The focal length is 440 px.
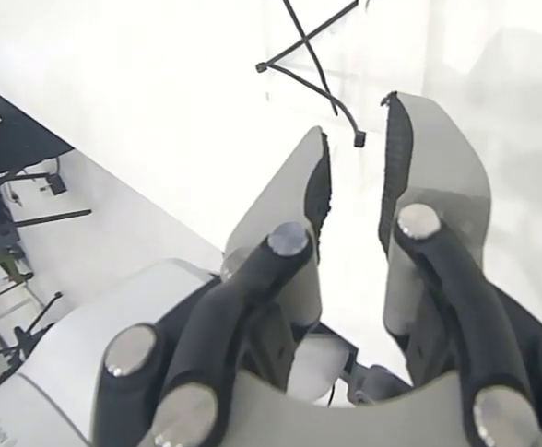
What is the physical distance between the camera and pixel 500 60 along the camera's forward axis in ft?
0.395

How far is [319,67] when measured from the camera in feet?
0.549

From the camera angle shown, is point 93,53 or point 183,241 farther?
point 183,241

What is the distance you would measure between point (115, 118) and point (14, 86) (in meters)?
0.212

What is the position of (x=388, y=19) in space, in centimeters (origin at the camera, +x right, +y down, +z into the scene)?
(4.6, -7.8, 14.3)

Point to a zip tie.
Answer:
[357, 138]

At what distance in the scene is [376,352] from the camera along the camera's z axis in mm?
248

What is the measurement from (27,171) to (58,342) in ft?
9.687

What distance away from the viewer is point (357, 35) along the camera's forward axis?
0.513 ft

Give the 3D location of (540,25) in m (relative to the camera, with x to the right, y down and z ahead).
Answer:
(0.084, -0.061, 0.106)

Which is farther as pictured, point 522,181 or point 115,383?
point 522,181

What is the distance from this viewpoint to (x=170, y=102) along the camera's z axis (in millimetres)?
284

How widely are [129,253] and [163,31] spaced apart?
2.642m

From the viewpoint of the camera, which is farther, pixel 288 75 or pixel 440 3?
pixel 288 75

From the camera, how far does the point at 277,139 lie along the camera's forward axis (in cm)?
22.3

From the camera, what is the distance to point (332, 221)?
0.222 meters

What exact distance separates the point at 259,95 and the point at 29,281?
5531 millimetres

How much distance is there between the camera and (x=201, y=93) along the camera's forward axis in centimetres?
25.4
